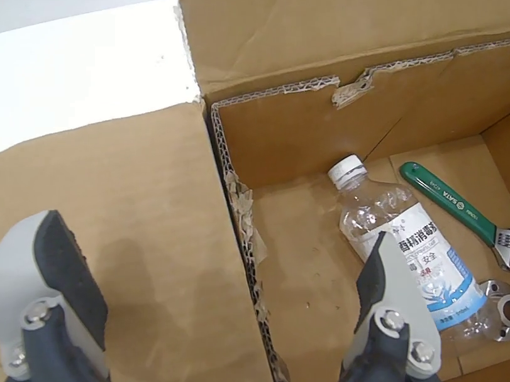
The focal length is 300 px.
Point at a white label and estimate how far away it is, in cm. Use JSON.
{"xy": [452, 294], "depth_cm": 21.6}
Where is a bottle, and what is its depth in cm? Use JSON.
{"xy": [374, 207], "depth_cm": 24.3}
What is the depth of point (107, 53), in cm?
35.7
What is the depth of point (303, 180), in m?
0.31
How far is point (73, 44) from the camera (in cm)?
36.2
